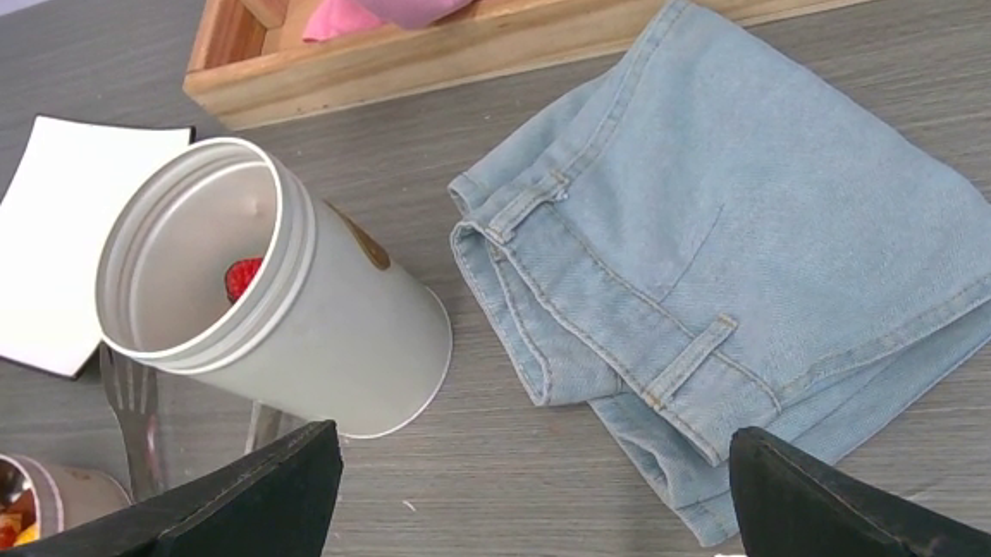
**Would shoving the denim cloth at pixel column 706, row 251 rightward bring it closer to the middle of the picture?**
no

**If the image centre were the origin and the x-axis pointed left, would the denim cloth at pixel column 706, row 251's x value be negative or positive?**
negative

